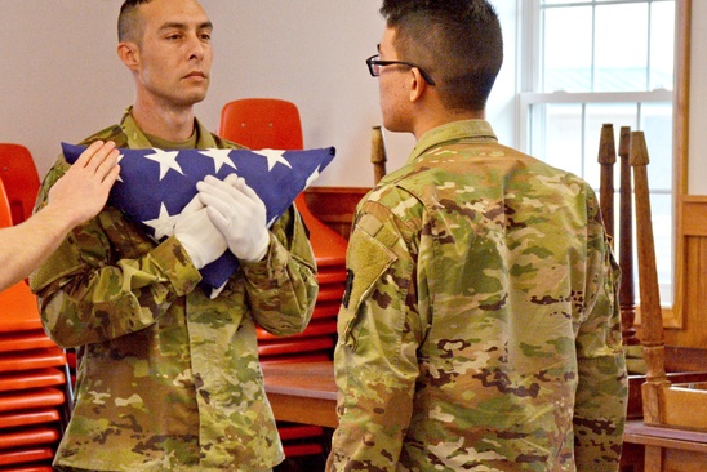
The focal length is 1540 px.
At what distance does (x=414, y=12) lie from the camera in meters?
2.37

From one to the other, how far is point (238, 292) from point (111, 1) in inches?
159

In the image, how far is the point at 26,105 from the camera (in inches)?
255

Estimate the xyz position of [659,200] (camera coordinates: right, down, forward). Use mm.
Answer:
(1064, -122, 5420)

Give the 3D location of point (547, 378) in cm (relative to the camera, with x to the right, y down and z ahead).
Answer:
(29, 21, 233)

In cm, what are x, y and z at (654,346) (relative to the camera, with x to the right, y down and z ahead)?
(73, 27, 376)

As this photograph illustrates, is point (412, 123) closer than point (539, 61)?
Yes

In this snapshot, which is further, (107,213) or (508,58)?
(508,58)

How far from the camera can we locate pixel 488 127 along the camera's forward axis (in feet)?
7.90

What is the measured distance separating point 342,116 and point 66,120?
1.31 meters

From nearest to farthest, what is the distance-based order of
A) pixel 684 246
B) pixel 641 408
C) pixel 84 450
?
pixel 84 450, pixel 641 408, pixel 684 246

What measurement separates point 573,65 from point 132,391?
127 inches

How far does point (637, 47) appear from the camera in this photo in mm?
5490

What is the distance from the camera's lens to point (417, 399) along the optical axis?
7.55ft

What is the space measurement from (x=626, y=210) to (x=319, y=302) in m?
1.26

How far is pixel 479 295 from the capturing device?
2.28 metres

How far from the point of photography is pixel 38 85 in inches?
256

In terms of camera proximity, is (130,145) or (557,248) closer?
(557,248)

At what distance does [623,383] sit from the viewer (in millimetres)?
2509

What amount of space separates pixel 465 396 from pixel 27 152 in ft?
14.2

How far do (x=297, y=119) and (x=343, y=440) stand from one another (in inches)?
150

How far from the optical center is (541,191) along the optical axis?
7.63 ft

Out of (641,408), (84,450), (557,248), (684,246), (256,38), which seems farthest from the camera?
(256,38)
